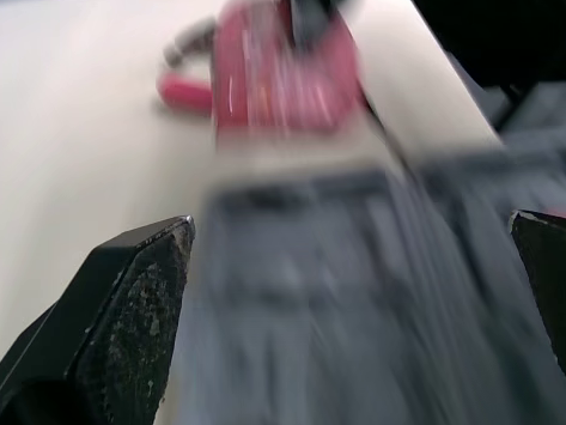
Report the depth difference of the spot at (233, 246) with respect to the spot at (280, 376).
(a) 5 cm (b) 3 cm
=> (a)
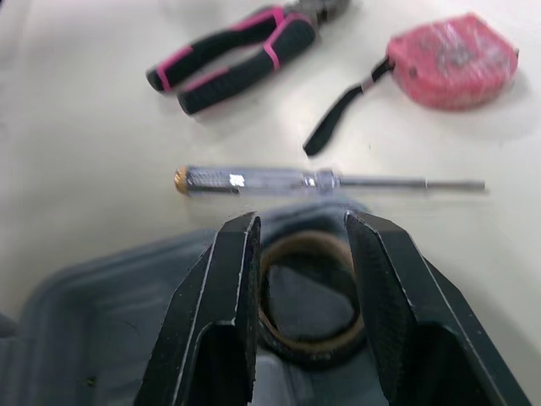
Report the depth difference of the spot at (36, 30) with respect to the spot at (270, 181).
(a) 63 cm (b) 13 cm (c) 28 cm
=> (b)
